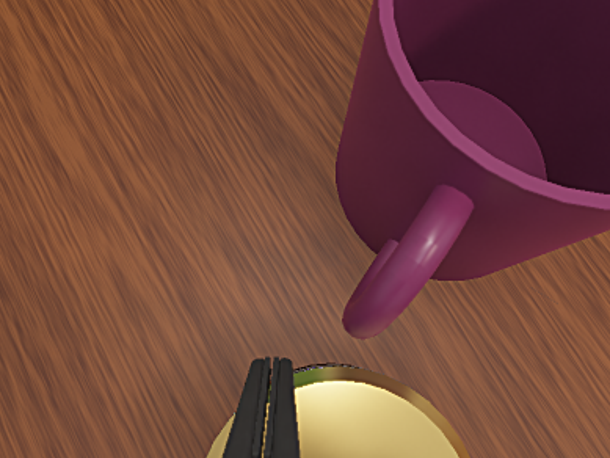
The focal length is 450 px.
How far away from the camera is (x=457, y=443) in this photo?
0.437ft

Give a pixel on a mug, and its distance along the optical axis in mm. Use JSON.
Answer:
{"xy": [530, 88], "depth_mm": 179}

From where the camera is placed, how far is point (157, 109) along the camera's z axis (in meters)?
0.194

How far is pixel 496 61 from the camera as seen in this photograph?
0.178 meters

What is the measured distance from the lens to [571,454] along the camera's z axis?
0.164 m

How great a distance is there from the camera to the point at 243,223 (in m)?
0.182

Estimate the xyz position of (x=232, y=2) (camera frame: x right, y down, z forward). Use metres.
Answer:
(-0.033, -0.104, 0.208)

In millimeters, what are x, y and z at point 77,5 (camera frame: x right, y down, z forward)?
(-103, -101, 206)

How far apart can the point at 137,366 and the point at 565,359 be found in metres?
0.161

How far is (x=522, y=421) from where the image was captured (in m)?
0.166

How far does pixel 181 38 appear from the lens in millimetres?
203

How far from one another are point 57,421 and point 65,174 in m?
0.094

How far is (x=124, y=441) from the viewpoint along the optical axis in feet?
0.528

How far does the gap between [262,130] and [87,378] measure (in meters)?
0.118
